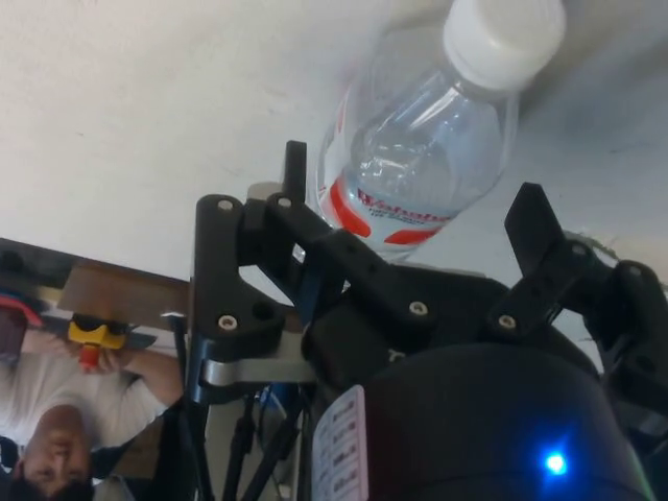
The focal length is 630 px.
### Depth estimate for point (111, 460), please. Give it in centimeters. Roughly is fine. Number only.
201

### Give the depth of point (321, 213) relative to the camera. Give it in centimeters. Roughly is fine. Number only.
28

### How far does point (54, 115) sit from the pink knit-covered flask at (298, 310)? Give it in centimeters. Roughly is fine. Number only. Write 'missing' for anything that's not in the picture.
missing

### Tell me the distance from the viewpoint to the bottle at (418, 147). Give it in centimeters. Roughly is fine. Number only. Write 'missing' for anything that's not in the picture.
22

